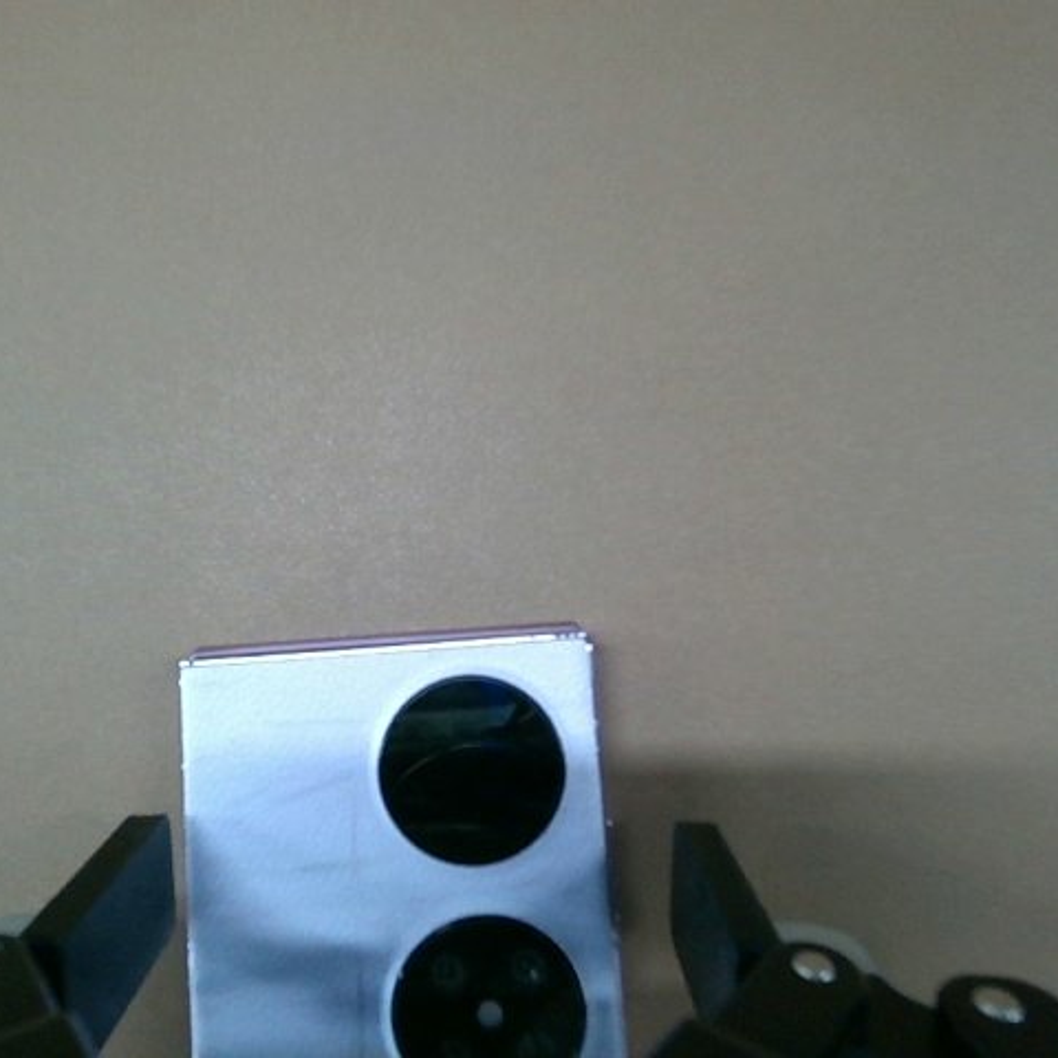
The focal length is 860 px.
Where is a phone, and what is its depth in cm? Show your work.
Position in the image: (400, 898)
Edges: (188, 858), (605, 839)
Size in pixels = √((605 − 188)² + (858 − 839)²) = 417 px
Physical size ≈ 7.1 cm
Distance from the camera = focal length × physical size ÷ size in pixels = 860 × 7.1 ÷ 417 = 14.6 cm
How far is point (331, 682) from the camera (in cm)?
14.9
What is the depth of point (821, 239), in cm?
17.4
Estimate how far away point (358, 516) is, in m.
0.17
